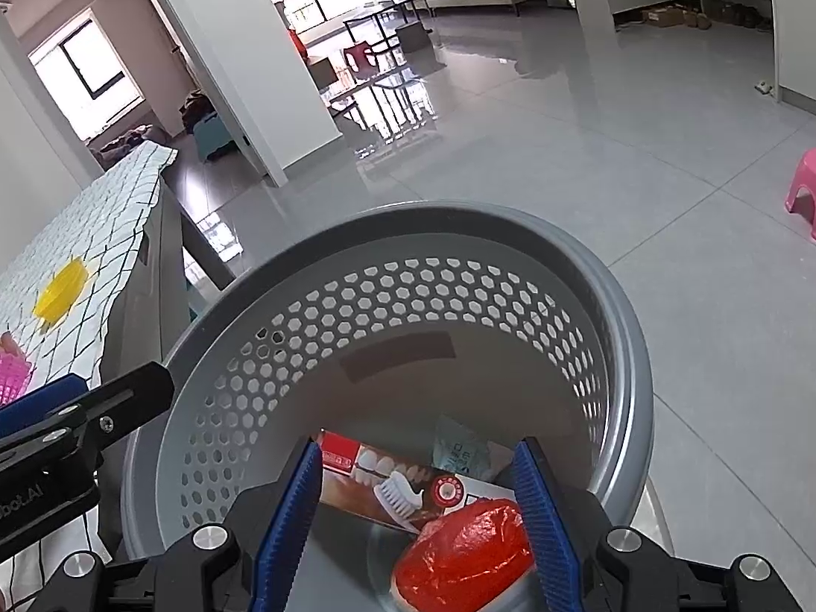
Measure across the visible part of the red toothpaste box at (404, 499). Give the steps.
Actual size: about 5.0 cm
Edges: (396, 527), (417, 463)
Size in the image = sqrt((417 - 396)^2 + (527 - 463)^2) = 67 px
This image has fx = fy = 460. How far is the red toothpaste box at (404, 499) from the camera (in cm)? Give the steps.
Distance = focal length * actual size / size in the image = 460 * 5.0 / 67 = 34.3 cm
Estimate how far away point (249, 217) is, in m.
2.16
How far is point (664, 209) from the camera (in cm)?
121.1
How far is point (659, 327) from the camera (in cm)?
97.8
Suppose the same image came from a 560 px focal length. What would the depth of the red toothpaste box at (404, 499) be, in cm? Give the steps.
Distance = focal length * actual size / size in the image = 560 * 5.0 / 67 = 41.8 cm
